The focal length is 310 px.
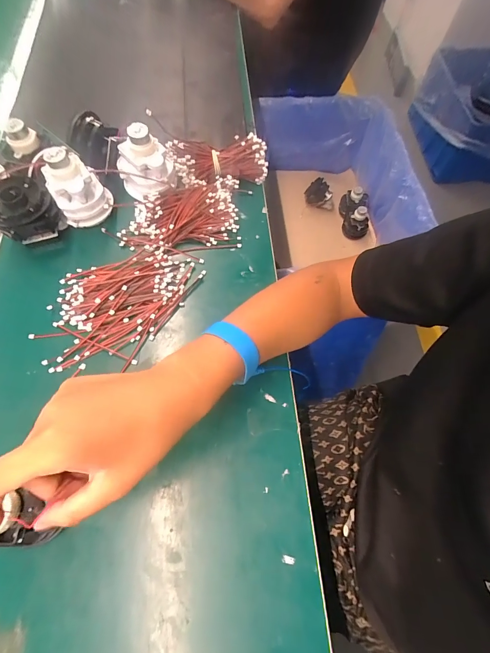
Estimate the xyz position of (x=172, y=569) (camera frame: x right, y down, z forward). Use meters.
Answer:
(-0.064, 0.215, 0.270)

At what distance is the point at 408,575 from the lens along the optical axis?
298 mm

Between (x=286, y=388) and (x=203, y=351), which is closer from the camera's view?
(x=203, y=351)

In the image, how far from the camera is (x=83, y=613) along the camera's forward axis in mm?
258

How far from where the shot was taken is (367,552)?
35.1 centimetres

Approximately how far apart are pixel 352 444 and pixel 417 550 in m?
0.140

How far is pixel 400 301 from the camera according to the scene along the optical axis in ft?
0.977

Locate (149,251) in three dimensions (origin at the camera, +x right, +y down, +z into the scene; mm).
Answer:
(-121, -94, 400)

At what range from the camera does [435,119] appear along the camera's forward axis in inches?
62.40

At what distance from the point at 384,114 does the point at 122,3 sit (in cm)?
66.5

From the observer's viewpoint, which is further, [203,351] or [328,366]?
[328,366]

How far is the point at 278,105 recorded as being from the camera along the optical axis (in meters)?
0.886

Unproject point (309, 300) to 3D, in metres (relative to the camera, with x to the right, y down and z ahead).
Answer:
(0.068, -0.027, 0.328)

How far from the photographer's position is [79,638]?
0.251 m

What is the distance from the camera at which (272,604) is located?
26.1cm

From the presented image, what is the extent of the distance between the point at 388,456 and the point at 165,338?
0.985ft

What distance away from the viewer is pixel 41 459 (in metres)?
0.174

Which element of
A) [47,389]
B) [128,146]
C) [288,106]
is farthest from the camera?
[288,106]

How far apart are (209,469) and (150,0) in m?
0.961

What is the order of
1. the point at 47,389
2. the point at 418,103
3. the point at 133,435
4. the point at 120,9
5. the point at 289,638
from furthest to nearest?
the point at 418,103
the point at 120,9
the point at 47,389
the point at 289,638
the point at 133,435

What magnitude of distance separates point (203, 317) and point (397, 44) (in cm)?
216.8

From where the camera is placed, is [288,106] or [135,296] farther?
[288,106]

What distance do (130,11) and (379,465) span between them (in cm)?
95.6
